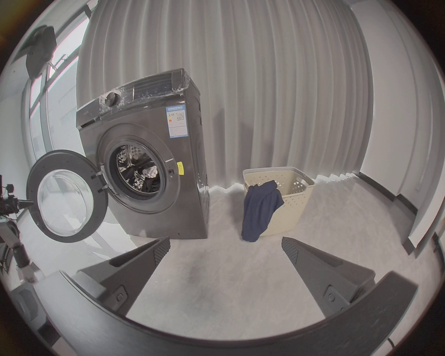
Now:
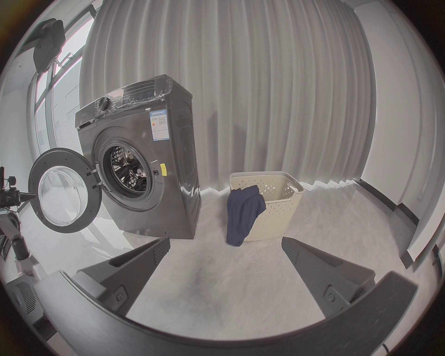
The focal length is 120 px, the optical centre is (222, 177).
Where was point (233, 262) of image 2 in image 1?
[250, 258]
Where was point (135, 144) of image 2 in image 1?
[148, 142]
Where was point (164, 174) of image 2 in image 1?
[181, 172]
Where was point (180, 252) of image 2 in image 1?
[196, 253]
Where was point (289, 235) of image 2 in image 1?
[300, 228]
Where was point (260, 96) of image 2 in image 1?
[265, 93]
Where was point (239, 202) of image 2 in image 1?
[258, 198]
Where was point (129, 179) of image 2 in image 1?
[134, 181]
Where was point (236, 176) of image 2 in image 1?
[247, 172]
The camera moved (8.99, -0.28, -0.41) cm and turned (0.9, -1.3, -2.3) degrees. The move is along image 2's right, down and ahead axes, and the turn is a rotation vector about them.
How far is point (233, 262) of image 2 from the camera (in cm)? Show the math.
Match in image 1: (250, 258)
Lens distortion: too large to triangulate
Depth ≈ 56.8 cm
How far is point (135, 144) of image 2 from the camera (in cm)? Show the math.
Match in image 1: (148, 142)
Lens distortion: too large to triangulate
Depth ≈ 42.9 cm
